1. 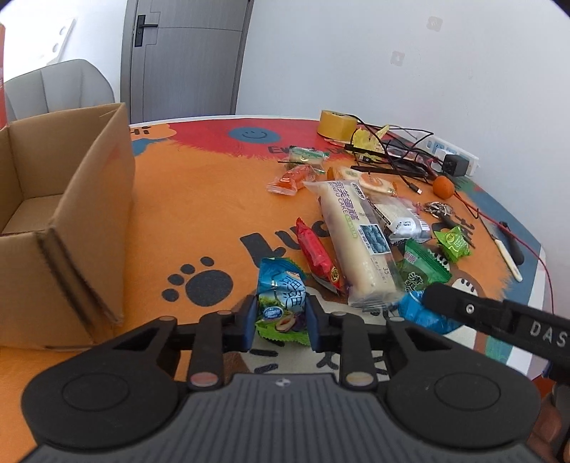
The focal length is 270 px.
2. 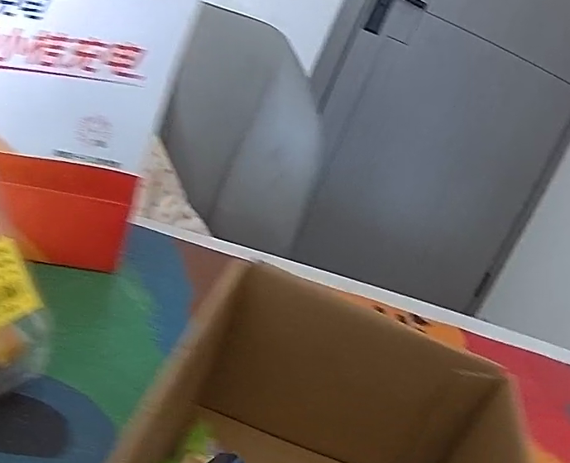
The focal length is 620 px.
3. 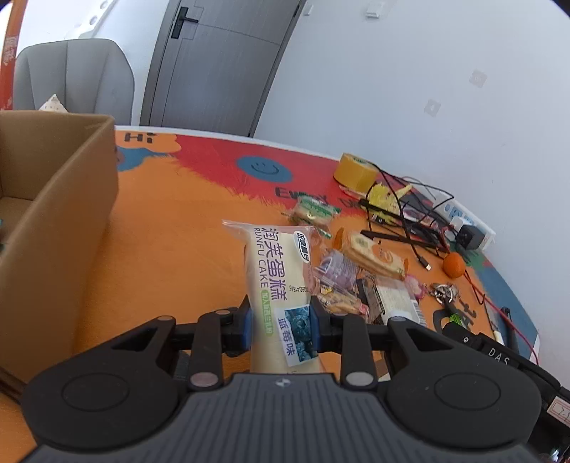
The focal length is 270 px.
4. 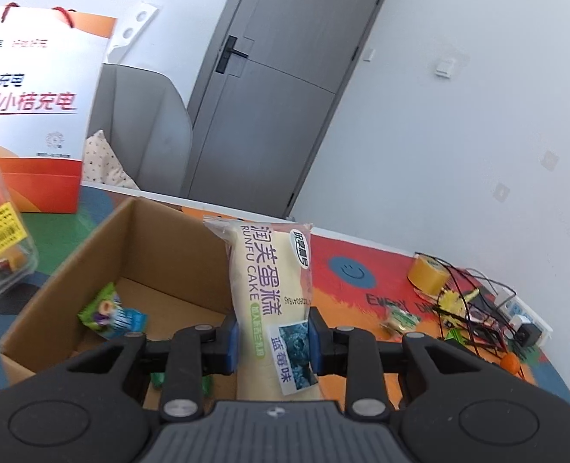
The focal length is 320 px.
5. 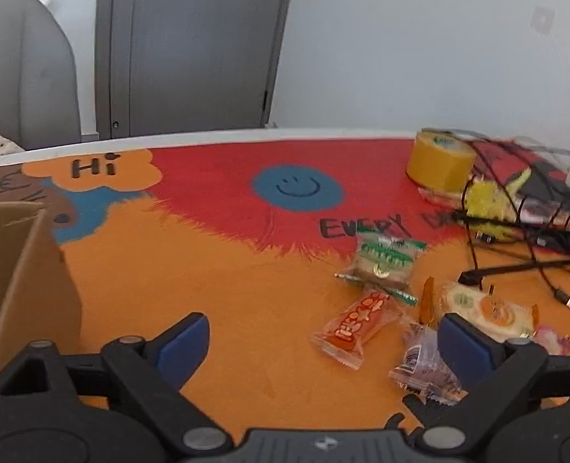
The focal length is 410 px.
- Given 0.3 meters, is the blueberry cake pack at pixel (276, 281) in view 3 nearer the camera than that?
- Yes
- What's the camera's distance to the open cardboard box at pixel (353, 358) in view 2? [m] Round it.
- The depth is 0.31 meters.
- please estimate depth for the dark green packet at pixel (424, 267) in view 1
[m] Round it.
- Approximately 0.19 meters.
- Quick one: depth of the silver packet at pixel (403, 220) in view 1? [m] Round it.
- The camera is 0.26 meters from the silver packet at pixel (403, 220) in view 1.
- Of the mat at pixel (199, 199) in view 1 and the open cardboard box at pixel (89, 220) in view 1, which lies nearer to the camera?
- The open cardboard box is closer to the camera.
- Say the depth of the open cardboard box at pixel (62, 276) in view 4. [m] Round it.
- 0.17 meters from the camera.
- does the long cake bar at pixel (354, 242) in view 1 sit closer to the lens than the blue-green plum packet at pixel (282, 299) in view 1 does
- No
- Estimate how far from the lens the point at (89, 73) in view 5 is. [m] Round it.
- Looks like 1.58 meters.
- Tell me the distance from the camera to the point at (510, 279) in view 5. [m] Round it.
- Around 0.35 meters.
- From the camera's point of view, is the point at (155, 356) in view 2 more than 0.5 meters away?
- No
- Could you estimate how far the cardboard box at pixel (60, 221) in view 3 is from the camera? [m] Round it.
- Its depth is about 0.10 meters.
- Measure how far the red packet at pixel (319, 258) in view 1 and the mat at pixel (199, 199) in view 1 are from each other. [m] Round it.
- approx 0.15 meters
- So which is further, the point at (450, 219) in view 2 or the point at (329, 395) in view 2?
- The point at (450, 219) in view 2 is farther.
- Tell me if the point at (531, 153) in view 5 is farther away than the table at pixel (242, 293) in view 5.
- Yes
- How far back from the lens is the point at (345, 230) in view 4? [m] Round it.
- 1.62 meters or so.
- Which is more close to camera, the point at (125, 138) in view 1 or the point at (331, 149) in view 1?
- The point at (125, 138) in view 1, it seems.
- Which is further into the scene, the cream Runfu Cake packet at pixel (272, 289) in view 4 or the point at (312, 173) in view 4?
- The more distant is the point at (312, 173) in view 4.
